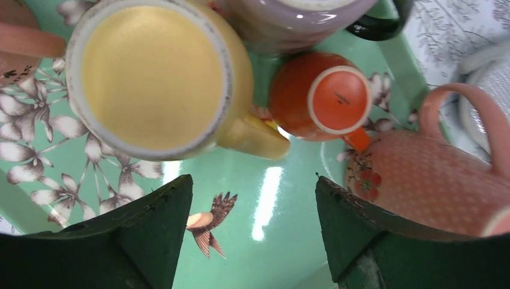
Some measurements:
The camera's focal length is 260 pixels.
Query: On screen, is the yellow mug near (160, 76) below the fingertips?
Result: No
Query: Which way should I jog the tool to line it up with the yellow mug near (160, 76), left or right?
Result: Left
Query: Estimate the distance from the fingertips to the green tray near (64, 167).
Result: 15.0 cm
